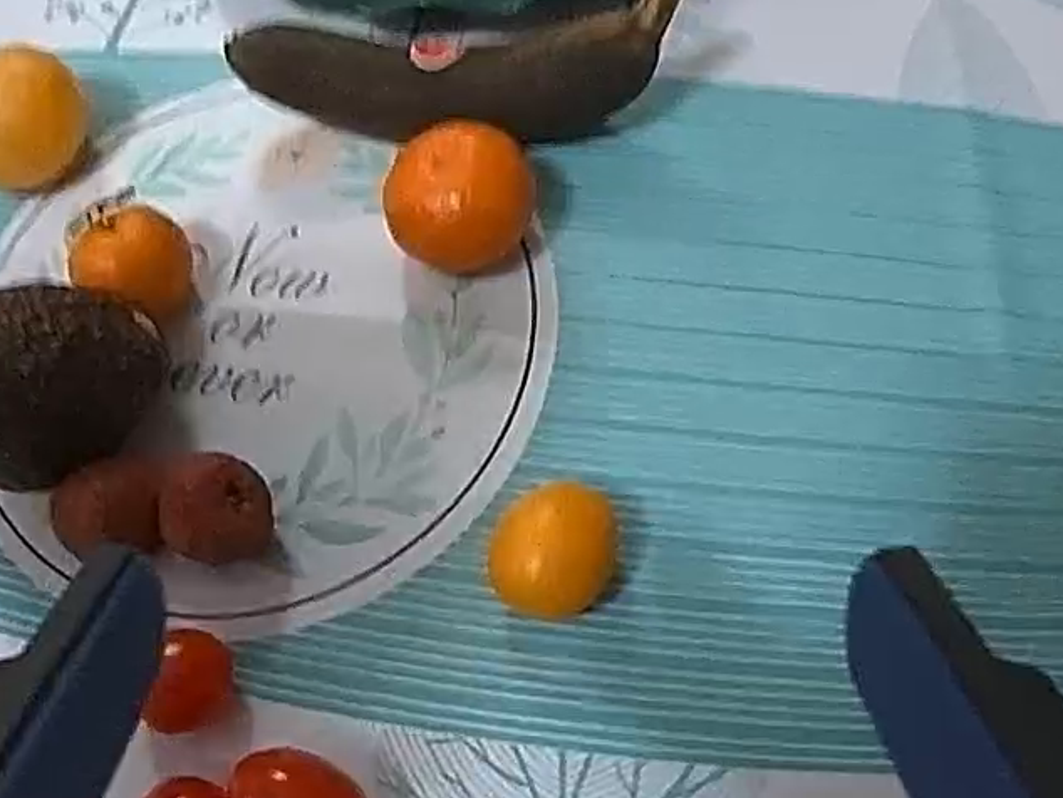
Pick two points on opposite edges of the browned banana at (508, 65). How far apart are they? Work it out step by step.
Real span ≈ 12.6 cm
Edges: (284, 106), (662, 38)
Apparent span = √((662 - 284)² + (106 - 38)²) = 384 px
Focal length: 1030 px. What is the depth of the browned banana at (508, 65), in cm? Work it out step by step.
Depth = focal length · real span / apparent span = 1030 · 12.6 / 384 = 33.8 cm
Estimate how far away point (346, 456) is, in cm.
28.9
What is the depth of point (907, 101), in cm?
34.6
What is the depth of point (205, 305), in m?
0.319
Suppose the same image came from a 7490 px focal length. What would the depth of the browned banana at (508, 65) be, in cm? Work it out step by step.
Depth = focal length · real span / apparent span = 7490 · 12.6 / 384 = 245.8 cm
